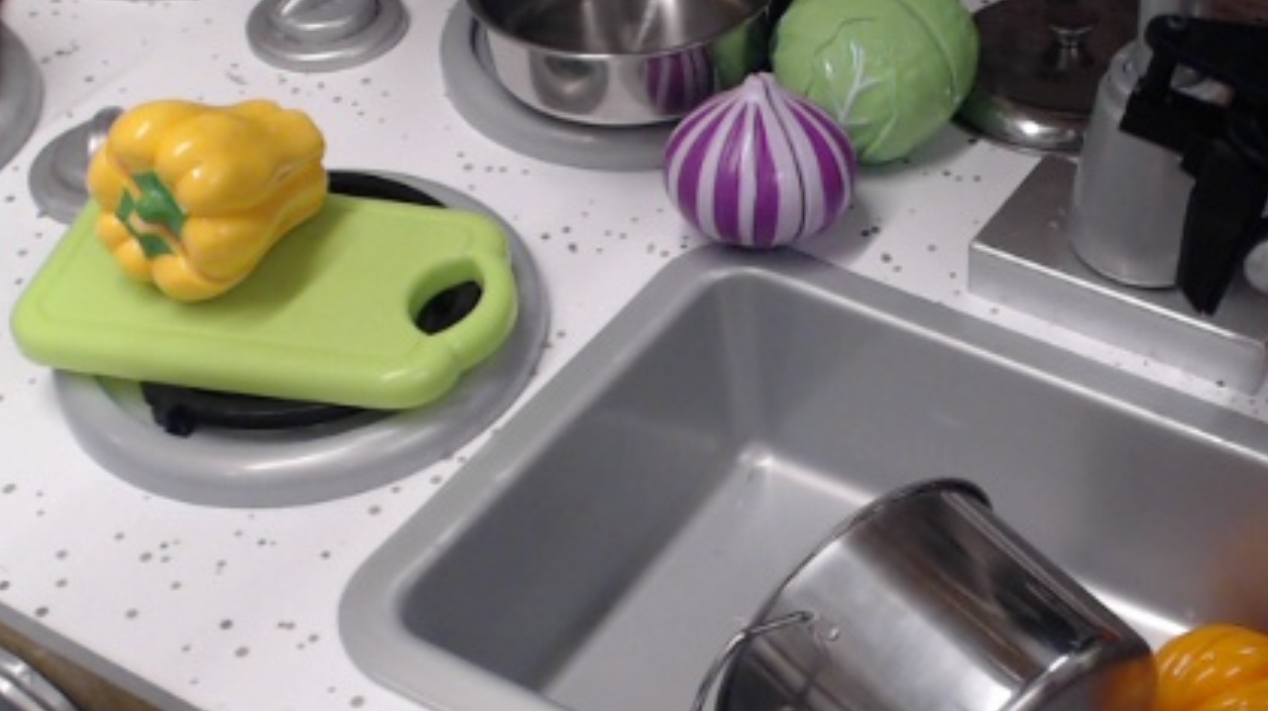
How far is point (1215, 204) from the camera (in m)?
0.43
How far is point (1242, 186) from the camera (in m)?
0.42
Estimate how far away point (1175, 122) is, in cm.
43.0
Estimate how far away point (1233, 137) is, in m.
0.42
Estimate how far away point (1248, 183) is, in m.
0.42
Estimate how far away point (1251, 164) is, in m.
0.42
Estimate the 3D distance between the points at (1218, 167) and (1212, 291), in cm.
3.9
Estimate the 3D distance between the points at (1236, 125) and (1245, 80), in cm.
1.4
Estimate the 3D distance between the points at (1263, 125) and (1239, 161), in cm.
1.0
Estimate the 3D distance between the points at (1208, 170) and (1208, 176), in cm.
0.1
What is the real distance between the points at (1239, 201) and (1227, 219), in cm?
0.6
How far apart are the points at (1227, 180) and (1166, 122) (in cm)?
2.0
